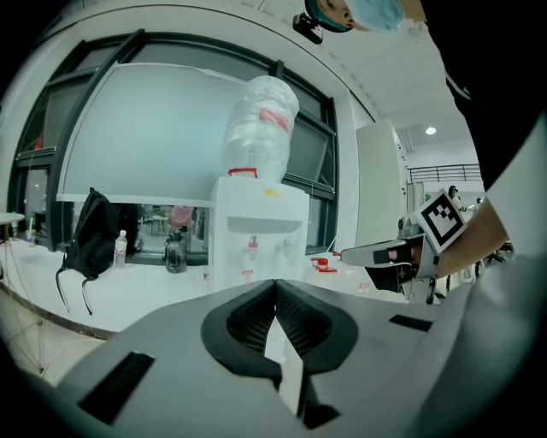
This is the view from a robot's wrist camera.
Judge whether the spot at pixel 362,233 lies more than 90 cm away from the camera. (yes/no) yes
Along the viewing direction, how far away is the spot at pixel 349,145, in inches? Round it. 52 in
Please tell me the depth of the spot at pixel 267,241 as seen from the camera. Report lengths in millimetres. 395 mm
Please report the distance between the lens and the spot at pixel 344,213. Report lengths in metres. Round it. 1.35 m
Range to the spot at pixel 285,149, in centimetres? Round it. 42 cm
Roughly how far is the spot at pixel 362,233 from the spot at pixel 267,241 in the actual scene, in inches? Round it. 48 in
